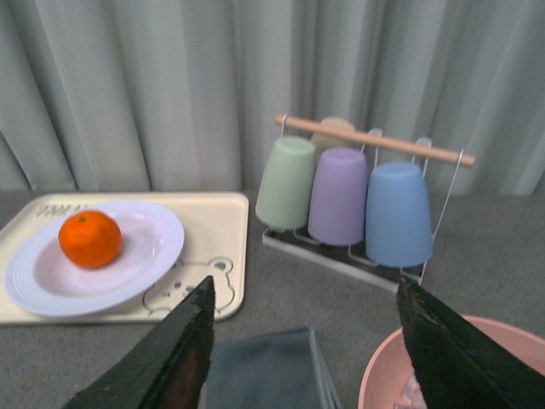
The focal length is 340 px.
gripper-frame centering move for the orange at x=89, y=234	24.7 centimetres left; 18.0 centimetres down.
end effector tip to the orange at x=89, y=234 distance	41.9 centimetres.
